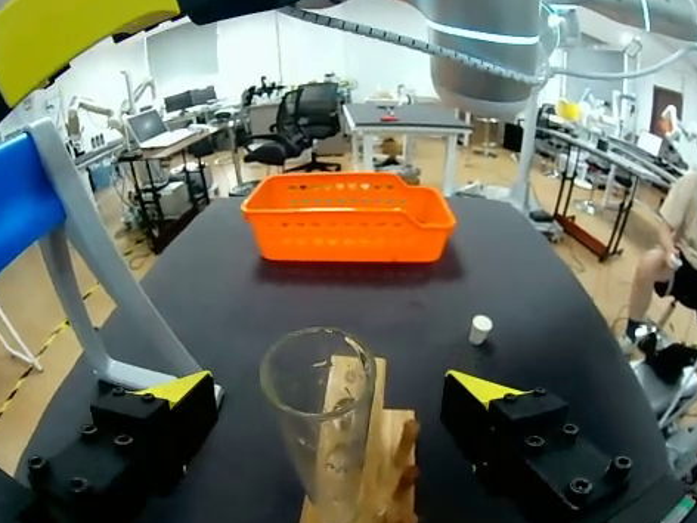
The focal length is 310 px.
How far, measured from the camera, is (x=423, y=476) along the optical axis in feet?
0.658

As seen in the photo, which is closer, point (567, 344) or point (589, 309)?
point (567, 344)

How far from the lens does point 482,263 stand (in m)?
0.445

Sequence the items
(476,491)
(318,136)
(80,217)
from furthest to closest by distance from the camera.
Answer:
(318,136)
(476,491)
(80,217)

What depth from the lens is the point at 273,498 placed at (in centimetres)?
18.4

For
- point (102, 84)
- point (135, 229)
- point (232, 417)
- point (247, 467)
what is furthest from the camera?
point (102, 84)

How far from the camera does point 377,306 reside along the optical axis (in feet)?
1.222

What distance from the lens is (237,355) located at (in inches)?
12.12

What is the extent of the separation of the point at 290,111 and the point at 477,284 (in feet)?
8.299

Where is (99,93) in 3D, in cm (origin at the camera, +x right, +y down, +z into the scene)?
(-403.4, -280.3, 336.8)

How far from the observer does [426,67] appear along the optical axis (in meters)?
4.256

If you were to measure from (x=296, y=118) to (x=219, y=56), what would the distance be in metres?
3.229

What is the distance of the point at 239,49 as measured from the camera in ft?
13.526

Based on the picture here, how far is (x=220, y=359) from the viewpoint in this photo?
0.301 meters

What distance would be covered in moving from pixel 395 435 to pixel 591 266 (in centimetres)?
222.1

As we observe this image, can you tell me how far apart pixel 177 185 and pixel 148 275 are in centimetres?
220.9

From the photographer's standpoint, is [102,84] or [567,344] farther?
[102,84]

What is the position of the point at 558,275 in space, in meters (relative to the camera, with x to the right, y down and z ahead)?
(0.332, 0.022, 0.413)

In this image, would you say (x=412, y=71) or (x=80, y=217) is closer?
(x=80, y=217)

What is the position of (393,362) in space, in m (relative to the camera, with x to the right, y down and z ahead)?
(0.046, 0.102, 0.302)

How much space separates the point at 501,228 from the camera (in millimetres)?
540

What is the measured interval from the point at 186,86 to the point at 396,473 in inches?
242.84

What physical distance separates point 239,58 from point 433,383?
5601 millimetres
